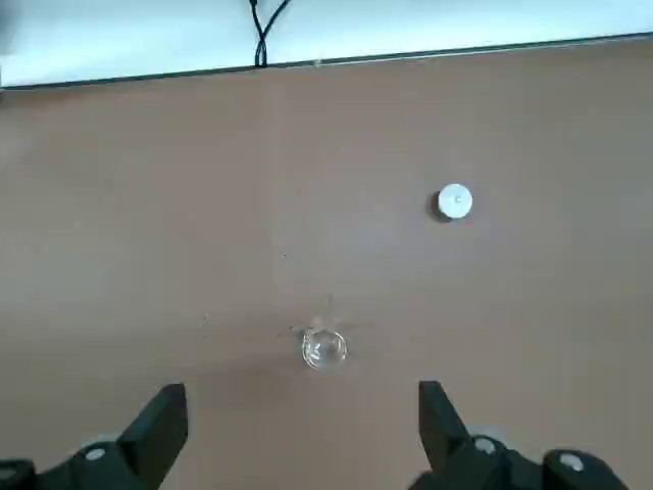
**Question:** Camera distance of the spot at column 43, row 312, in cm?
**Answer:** 60.5 centimetres

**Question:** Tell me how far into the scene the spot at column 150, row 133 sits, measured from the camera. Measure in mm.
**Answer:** 626 millimetres

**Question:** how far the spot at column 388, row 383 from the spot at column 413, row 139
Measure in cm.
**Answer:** 38.4 centimetres

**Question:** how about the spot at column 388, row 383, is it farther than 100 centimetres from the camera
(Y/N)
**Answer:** N

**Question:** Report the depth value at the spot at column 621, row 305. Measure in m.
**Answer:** 0.614 metres

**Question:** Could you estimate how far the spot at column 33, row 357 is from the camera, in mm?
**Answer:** 600 millimetres

